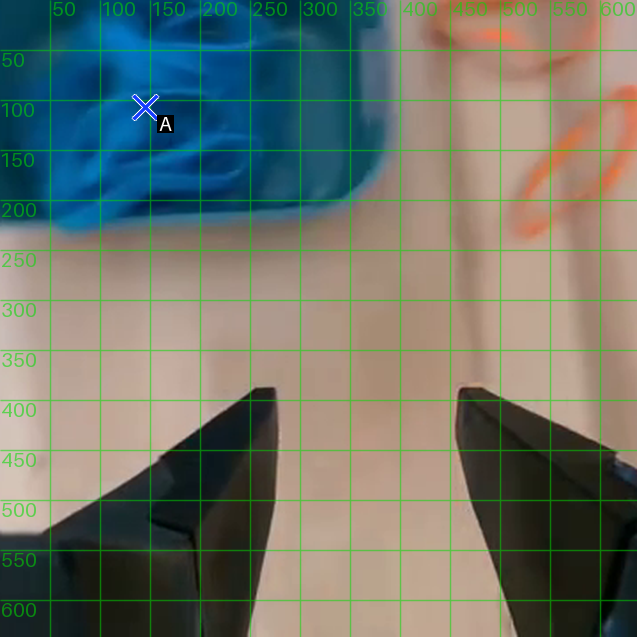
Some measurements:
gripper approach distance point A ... 13.0cm
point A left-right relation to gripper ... Left
